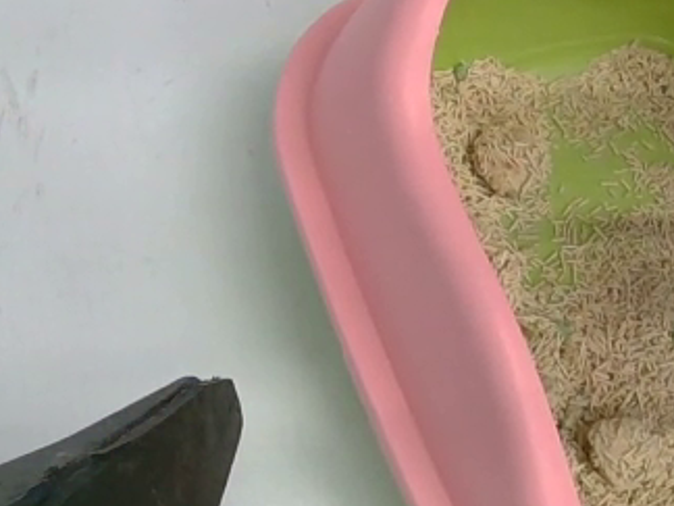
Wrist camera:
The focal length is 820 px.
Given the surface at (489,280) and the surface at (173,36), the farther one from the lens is the surface at (173,36).
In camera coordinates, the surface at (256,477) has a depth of 13.6 inches.
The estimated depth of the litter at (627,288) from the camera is 15.3 inches.
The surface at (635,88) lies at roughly 16.7 inches from the camera.
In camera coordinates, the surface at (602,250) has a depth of 15.5 inches.
